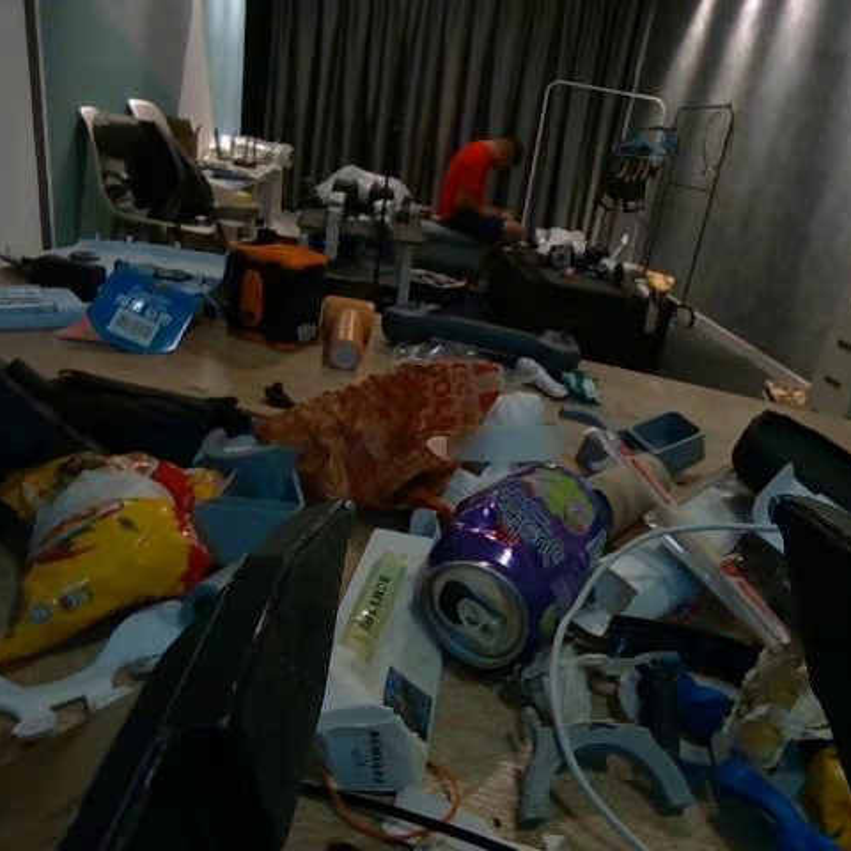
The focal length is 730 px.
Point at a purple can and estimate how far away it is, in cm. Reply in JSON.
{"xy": [516, 554], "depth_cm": 32.2}
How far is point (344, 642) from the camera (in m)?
0.28
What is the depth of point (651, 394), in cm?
76.3
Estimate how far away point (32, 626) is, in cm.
28.0
